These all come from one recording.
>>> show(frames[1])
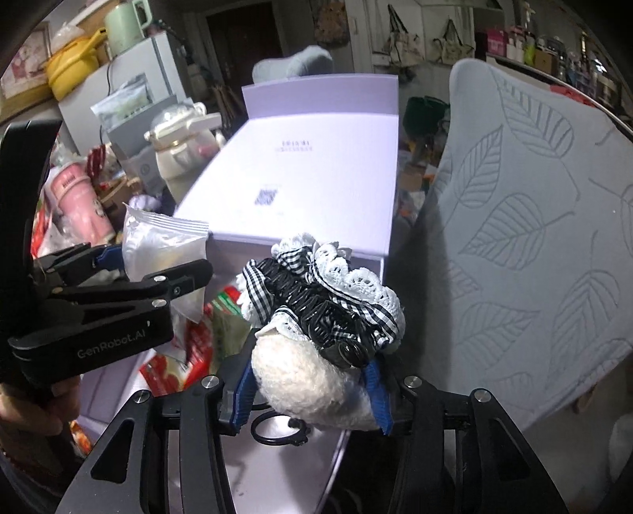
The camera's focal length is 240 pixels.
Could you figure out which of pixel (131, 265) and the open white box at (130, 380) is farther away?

the open white box at (130, 380)

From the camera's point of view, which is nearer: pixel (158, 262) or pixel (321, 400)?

pixel (321, 400)

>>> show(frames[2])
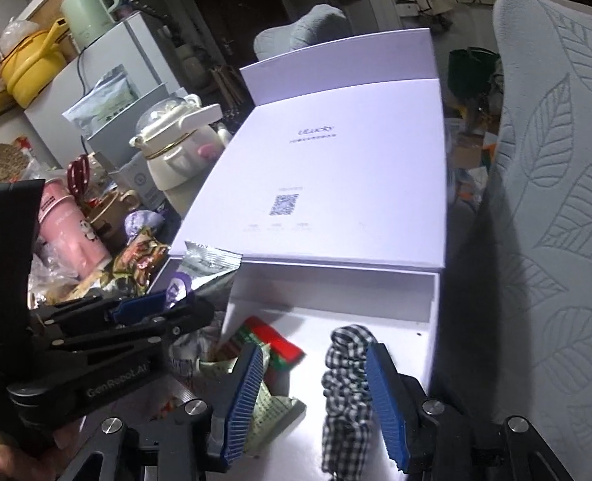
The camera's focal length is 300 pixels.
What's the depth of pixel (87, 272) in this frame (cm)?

roughly 36.0 centimetres

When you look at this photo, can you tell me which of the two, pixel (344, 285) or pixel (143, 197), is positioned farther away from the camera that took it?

pixel (143, 197)

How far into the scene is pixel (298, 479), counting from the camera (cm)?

roughly 13.5 centimetres

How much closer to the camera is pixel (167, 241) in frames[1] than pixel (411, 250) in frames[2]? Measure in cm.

2.2 centimetres

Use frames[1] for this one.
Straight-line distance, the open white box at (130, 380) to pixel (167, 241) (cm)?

roughly 17.1 centimetres

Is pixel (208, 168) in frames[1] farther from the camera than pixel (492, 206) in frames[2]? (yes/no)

no

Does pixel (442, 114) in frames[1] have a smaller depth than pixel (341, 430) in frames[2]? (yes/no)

no

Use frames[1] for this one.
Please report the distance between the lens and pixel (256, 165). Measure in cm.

roughly 24.3 centimetres

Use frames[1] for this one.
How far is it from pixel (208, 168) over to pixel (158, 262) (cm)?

roughly 18.4 centimetres

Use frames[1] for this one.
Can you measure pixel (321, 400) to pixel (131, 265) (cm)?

roughly 14.2 centimetres

